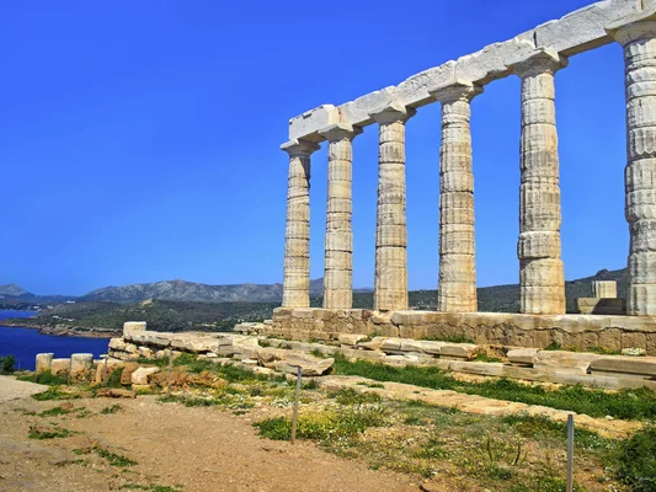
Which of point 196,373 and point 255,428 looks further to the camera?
point 196,373

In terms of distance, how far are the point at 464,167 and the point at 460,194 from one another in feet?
3.23

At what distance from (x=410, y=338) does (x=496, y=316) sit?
3120 millimetres

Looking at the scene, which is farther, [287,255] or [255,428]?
[287,255]

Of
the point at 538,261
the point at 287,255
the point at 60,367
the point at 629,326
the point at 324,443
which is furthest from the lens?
the point at 287,255

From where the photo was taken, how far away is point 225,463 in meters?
8.08

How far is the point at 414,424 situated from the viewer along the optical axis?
9651 mm

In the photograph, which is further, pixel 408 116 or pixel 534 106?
pixel 408 116

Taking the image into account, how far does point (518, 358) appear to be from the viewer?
14.8m

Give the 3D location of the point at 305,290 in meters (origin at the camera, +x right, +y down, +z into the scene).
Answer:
(-1.00, 2.02, 26.06)

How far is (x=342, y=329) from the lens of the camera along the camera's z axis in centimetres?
2204

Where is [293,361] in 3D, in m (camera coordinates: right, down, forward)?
(-0.97, 3.24, 16.32)

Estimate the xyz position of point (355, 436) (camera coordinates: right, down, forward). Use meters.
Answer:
(0.43, 2.99, 9.11)

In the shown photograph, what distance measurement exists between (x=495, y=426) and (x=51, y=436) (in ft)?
24.2

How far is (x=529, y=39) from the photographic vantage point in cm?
1775

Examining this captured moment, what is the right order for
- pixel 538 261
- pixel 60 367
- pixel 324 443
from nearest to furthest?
pixel 324 443, pixel 538 261, pixel 60 367

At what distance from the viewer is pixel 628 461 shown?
7.25m

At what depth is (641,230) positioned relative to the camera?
15.1 metres

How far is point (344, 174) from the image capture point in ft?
80.2

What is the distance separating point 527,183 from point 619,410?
8539 mm

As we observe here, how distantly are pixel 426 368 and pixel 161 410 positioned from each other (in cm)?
723

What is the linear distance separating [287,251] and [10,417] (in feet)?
51.5

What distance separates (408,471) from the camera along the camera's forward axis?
747 cm
